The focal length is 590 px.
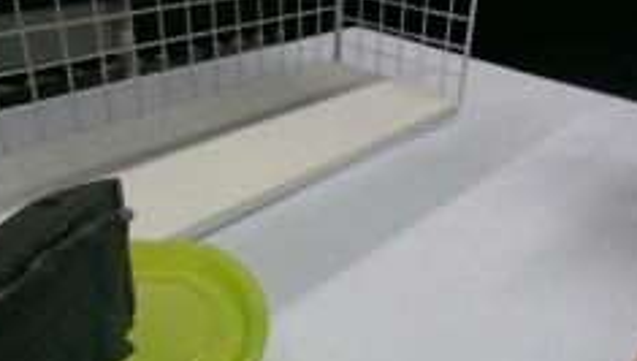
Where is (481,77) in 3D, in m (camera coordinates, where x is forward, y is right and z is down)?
(0.644, 0.181, -0.114)

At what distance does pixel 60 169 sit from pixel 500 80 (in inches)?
17.70

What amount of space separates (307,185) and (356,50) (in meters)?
0.318

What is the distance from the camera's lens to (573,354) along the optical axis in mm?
279

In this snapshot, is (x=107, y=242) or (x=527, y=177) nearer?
(x=107, y=242)

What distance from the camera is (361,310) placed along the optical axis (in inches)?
12.00

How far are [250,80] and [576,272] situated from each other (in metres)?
0.353

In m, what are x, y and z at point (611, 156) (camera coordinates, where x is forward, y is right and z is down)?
(0.478, 0.247, -0.021)

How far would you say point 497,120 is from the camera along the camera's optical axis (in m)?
0.536

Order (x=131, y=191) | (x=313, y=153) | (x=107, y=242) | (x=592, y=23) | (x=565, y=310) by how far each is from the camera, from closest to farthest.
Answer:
(x=107, y=242) → (x=565, y=310) → (x=131, y=191) → (x=313, y=153) → (x=592, y=23)

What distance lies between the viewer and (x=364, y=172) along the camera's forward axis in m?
0.438

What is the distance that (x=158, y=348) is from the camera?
19.8cm

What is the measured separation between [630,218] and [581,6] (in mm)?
643

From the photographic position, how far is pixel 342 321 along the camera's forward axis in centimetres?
29.8

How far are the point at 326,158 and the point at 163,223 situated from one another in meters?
0.130

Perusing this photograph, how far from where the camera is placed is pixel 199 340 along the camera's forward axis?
7.91 inches

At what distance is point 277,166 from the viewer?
0.410m

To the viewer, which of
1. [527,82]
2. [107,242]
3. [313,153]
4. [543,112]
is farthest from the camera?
[527,82]

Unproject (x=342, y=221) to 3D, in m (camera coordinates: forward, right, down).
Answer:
(0.378, 0.016, 0.026)

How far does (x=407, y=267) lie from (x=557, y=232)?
112 mm

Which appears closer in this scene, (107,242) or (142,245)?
(107,242)

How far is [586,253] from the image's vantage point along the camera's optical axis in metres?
0.354

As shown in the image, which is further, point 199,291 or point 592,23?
point 592,23
